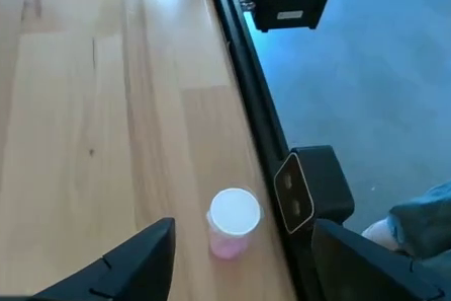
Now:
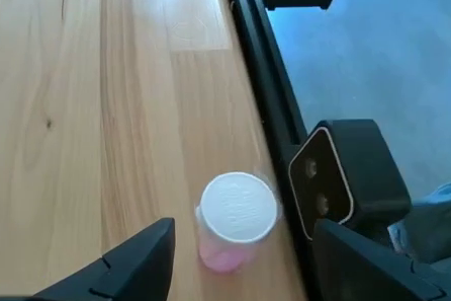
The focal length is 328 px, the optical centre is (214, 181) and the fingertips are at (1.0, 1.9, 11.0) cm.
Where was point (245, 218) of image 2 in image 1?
[239, 218]
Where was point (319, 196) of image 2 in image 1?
[293, 201]
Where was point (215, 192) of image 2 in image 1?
[219, 202]
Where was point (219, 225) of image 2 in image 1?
[222, 224]
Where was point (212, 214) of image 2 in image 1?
[217, 217]
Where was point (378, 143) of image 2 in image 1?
[333, 163]
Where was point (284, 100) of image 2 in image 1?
[271, 127]
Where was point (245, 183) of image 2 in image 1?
[239, 197]
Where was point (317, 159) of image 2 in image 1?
[291, 175]
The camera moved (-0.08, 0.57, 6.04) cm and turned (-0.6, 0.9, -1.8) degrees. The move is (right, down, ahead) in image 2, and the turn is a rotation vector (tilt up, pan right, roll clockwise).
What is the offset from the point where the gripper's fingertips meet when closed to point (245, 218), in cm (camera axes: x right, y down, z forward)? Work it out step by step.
In image 1: (239, 218)
Lens distortion: small
Corrected for the turn = (239, 218) rotated by (0.6, -0.9, 1.8) degrees = (233, 215)
Shift in x = 233 − 245 = -12 px
Pixels from centre = 233 − 214 = 19 px
Depth = (focal length × move right − pixels from centre × move ahead) ÷ shift = (328 × (-0.08) − 19 × 6.04) ÷ (-12) = (-26.24 − 114.76) ÷ (-12) = -141 ÷ (-12) = 11.8 cm
Right of the camera = (x − centre x) × depth ÷ focal length = (245 − 214) × 11.8 ÷ 328 = 1.1 cm
Down from the camera = (y − centre y) × depth ÷ focal length = (218 − 181) × 11.8 ÷ 328 = 1.3 cm
Offset = (right, down, depth) − fingertips = (1.1, 1.3, 11.8) − (1.0, 1.9, 11.0) = (0.1, -0.6, 0.8) cm
Between the fingers? maybe
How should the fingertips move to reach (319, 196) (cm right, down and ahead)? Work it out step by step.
In image 1: (293, 201)
Lens distortion: small
Corrected for the turn = (293, 201) rotated by (0.6, -0.9, 1.8) degrees = (287, 200)
Shift in x = 287 − 319 = -32 px
Pixels from centre = 287 − 214 = 73 px
Depth = (focal length × move right − pixels from centre × move ahead) ÷ shift = (328 × (-0.08) − 73 × 6.04) ÷ (-32) = (-26.24 − 440.92) ÷ (-32) = -467.16 ÷ (-32) = 14.6 cm
Right of the camera = (x − centre x) × depth ÷ focal length = (319 − 214) × 14.6 ÷ 328 = 4.7 cm
Down from the camera = (y − centre y) × depth ÷ focal length = (196 − 181) × 14.6 ÷ 328 = 0.7 cm
Offset = (right, down, depth) − fingertips = (4.7, 0.7, 14.6) − (1.0, 1.9, 11.0) = (3.7, -1.2, 3.6) cm
Between the fingers? no
